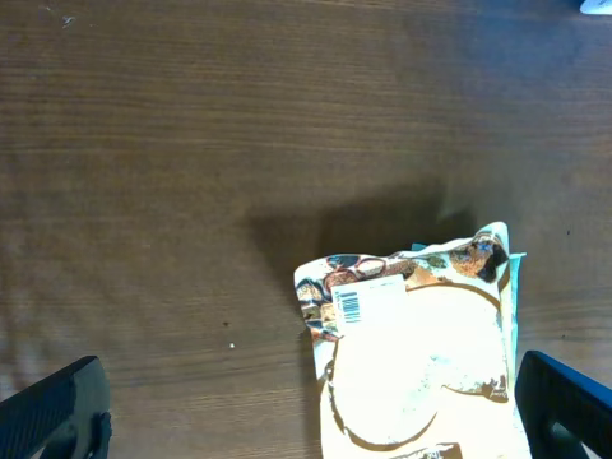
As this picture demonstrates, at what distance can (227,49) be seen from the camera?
0.289 meters

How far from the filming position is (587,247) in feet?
1.140

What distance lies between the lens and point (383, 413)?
30.1 cm

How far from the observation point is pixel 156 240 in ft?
0.950

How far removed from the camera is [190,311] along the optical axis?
29.7 cm

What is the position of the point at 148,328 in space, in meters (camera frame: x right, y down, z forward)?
(-0.111, 0.070, 0.293)

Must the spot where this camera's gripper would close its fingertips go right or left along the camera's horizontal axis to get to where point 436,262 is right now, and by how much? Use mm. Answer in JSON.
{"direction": "right", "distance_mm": 84}

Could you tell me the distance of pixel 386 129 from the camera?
311 millimetres

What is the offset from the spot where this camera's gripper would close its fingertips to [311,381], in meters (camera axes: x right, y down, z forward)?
(0.004, 0.082, 0.220)

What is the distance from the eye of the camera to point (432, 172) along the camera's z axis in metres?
0.320

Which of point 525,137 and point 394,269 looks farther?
point 525,137

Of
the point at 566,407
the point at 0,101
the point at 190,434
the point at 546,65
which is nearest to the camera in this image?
the point at 566,407

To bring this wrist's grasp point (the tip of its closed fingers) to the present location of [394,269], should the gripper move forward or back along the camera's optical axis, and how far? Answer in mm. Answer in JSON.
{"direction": "forward", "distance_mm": 175}

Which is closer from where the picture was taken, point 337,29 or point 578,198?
point 337,29

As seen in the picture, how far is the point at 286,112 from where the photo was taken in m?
0.298

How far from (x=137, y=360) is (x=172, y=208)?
0.110 metres

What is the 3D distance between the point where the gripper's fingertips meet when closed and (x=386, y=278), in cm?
18.4

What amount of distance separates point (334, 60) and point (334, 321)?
0.187 meters

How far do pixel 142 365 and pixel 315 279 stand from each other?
0.457 ft

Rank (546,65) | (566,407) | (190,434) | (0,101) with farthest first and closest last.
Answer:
(546,65), (190,434), (0,101), (566,407)

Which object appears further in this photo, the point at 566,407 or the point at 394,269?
the point at 394,269

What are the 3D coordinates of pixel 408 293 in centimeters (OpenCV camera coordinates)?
(6.9, 4.3, 27.5)

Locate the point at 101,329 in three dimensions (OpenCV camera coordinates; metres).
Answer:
(-0.142, 0.069, 0.288)

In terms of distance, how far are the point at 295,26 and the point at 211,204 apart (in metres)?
0.141

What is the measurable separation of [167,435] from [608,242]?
15.43 inches

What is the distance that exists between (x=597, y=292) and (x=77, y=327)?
1.367 feet

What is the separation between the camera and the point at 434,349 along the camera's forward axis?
291 millimetres
